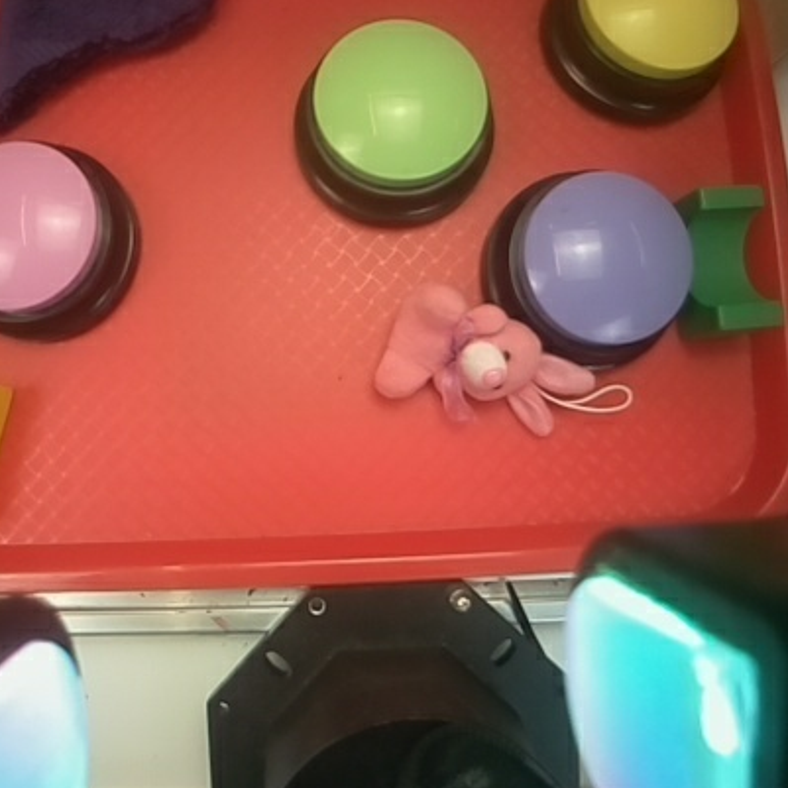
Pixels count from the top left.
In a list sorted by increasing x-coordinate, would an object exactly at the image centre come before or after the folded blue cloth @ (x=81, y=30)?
after

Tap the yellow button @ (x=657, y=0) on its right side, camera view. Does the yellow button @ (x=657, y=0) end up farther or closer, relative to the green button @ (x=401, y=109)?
closer

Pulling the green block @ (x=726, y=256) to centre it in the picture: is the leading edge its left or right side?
left

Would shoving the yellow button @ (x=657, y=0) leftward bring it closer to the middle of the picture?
yes

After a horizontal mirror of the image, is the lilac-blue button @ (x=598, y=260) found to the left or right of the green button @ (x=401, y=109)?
left

